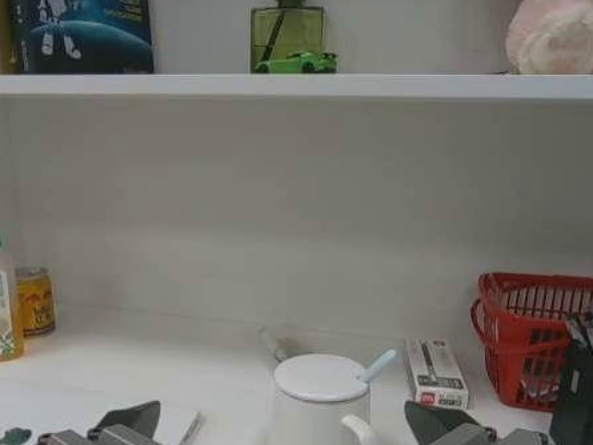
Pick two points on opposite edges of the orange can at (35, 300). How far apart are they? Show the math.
Real size: about 9.5 cm
Endpoints: (32, 268), (39, 334)
Apparent size = sqrt((39 - 32)^2 + (334 - 268)^2) = 66 px
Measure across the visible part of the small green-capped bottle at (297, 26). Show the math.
Real size: about 9.0 cm
Endpoints: (251, 26), (324, 26)
Apparent size = 324 - 251 = 73 px
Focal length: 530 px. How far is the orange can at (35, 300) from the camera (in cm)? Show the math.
Distance from the camera = focal length * real size / apparent size = 530 * 9.5 / 66 = 76.3 cm
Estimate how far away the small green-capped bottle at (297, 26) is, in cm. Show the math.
Distance from the camera = focal length * real size / apparent size = 530 * 9.0 / 73 = 65.3 cm
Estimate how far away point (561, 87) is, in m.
0.418
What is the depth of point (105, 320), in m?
0.808
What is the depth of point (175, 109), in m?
0.733
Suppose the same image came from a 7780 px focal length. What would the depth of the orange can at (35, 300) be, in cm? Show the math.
Distance from the camera = focal length * real size / apparent size = 7780 * 9.5 / 66 = 1119.8 cm
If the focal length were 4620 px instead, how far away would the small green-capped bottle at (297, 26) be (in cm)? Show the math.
Distance from the camera = focal length * real size / apparent size = 4620 * 9.0 / 73 = 569.6 cm
